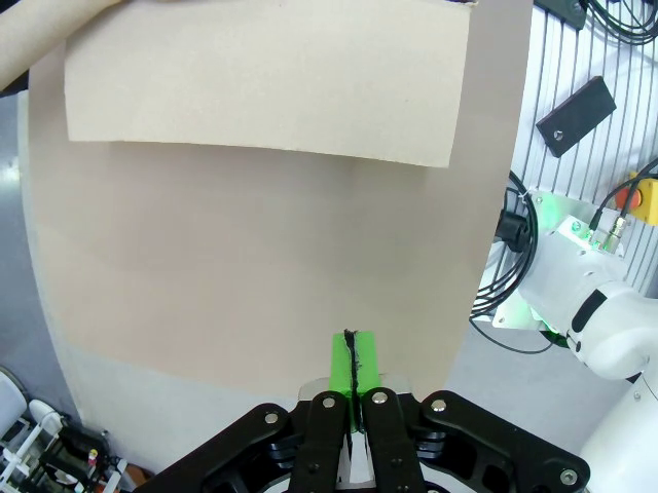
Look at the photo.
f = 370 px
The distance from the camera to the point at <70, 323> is 0.472 m.
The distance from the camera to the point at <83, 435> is 1.807 m.
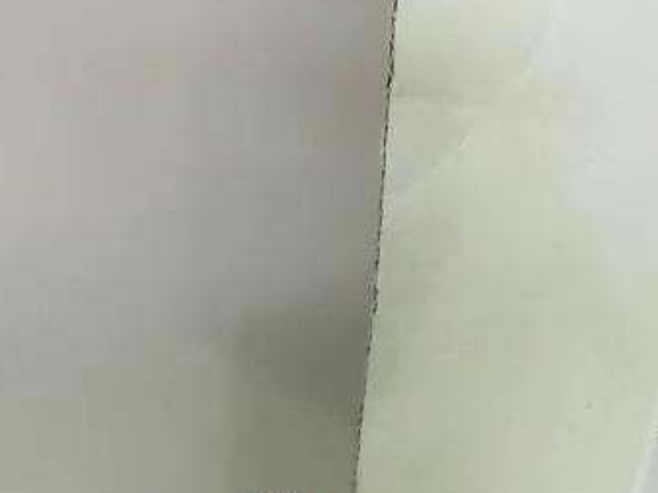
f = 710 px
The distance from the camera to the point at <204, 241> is 0.347 m.
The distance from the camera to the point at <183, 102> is 0.340 m.
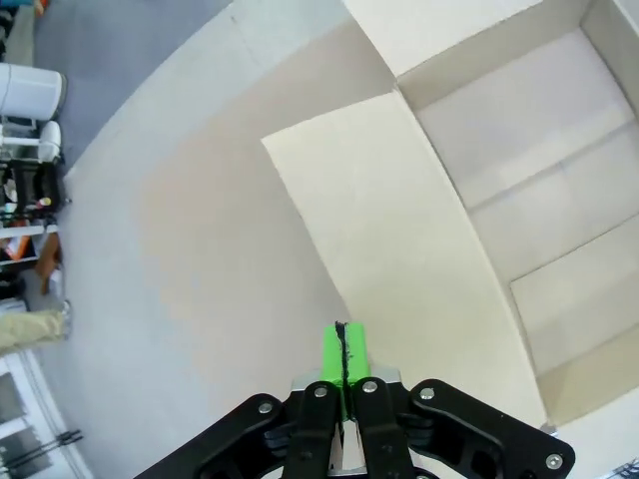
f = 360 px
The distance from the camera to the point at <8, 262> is 1.998 m.
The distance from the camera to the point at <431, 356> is 0.250 m.
